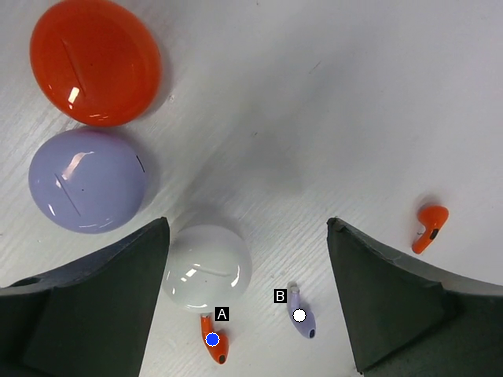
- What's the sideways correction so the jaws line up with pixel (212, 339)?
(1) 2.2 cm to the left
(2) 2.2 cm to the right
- 1
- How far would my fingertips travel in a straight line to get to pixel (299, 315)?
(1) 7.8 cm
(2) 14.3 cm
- 1
